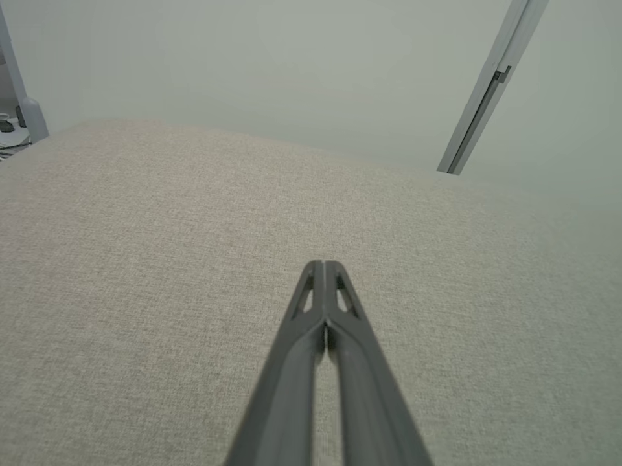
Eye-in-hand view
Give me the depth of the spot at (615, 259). 13.3in
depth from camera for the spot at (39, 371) 6.6in
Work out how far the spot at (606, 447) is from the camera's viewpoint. 6.9in
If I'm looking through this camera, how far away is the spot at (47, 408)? 6.1in
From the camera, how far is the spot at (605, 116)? 26.1in
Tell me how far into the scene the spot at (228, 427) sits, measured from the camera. 6.3in
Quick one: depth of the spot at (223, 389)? 6.8in
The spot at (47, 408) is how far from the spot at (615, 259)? 20.8in
